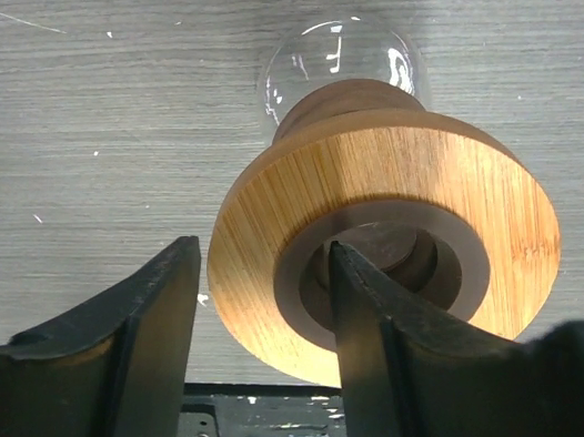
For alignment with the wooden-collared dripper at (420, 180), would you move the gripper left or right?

Right

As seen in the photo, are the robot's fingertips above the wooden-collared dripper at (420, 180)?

No

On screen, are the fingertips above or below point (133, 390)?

Above

